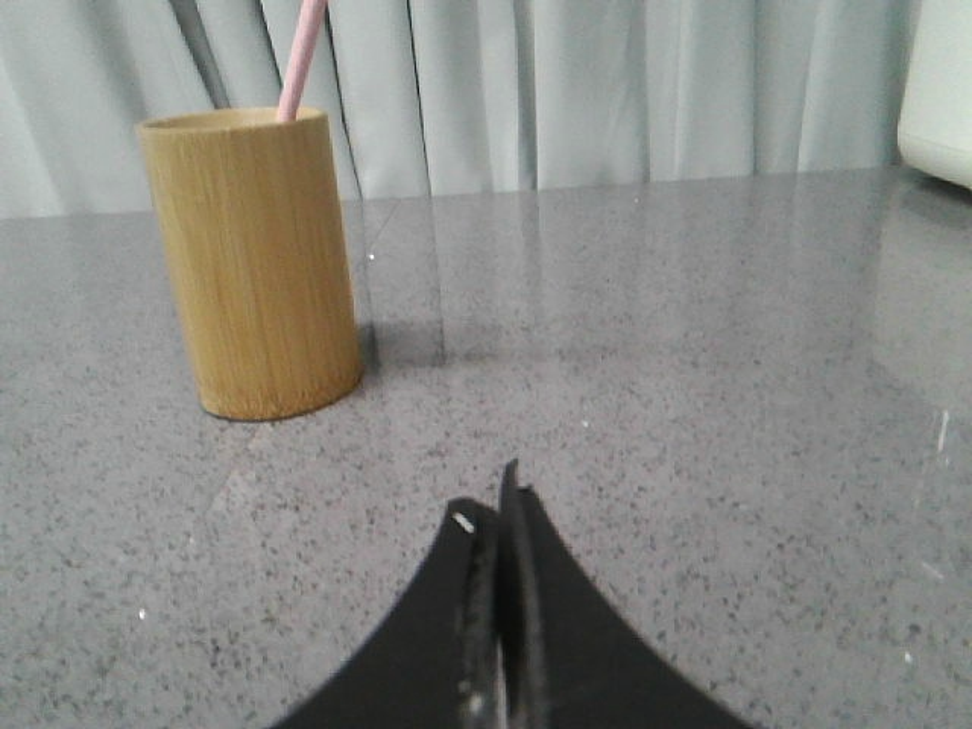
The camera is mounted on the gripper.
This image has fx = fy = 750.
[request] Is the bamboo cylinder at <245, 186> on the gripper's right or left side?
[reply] left
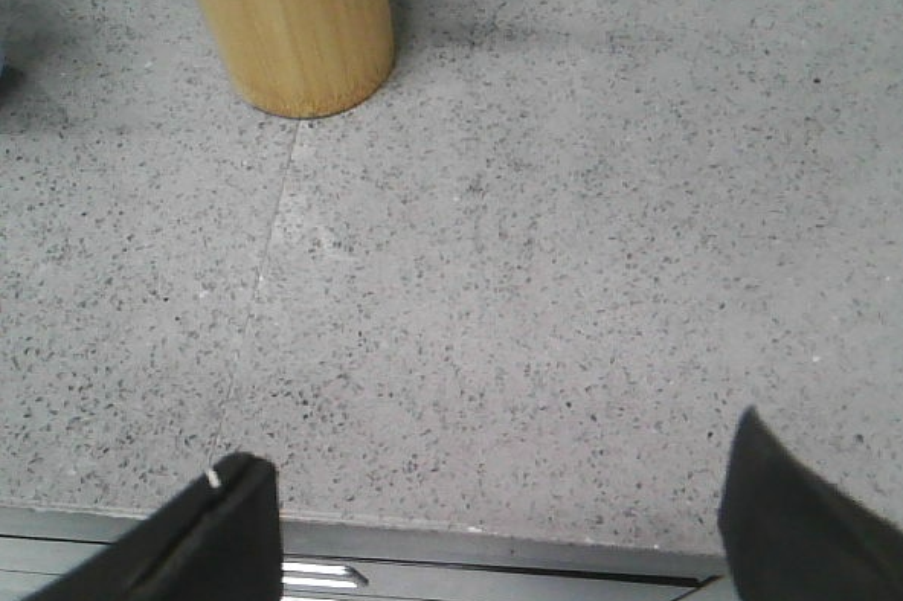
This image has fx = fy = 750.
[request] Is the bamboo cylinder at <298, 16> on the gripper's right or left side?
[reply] left
